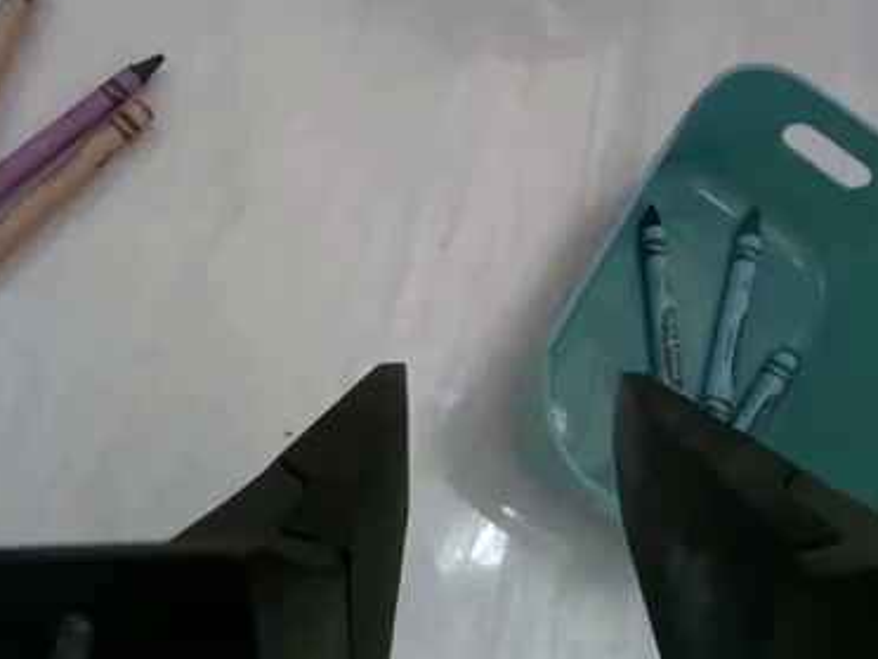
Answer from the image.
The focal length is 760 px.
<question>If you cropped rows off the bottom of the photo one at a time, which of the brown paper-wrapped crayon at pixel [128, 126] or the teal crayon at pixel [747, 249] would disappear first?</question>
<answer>The teal crayon.</answer>
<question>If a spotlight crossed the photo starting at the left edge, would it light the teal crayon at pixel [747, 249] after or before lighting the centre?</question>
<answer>After.</answer>
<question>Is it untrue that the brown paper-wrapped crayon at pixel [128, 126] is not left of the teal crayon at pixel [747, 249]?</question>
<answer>Yes.</answer>
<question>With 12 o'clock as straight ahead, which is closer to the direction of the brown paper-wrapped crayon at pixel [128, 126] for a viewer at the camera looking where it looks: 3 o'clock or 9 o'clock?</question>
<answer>9 o'clock.</answer>
